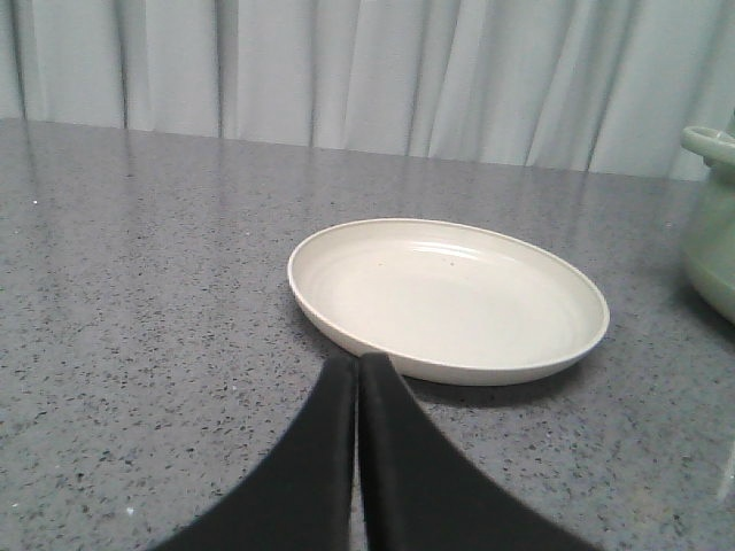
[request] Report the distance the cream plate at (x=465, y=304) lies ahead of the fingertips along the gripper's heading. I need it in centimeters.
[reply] 23.4cm.
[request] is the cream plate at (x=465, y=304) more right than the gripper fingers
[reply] Yep.
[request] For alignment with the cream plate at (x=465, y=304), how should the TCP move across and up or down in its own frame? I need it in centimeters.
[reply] Right by 7.8cm, down by 9.9cm.
